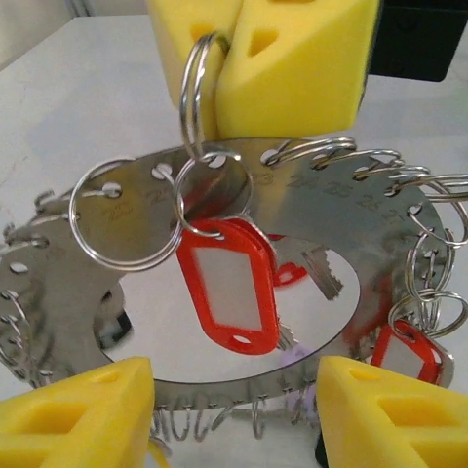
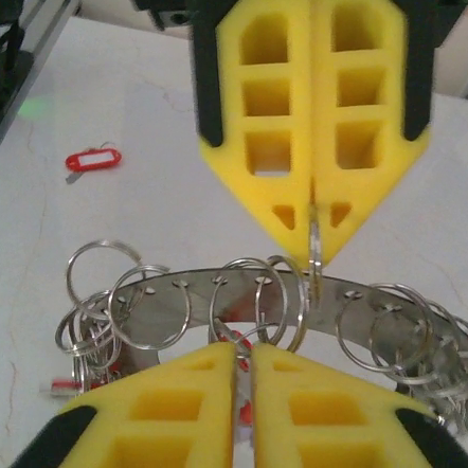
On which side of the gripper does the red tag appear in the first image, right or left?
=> Right
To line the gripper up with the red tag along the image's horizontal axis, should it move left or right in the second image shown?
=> Left
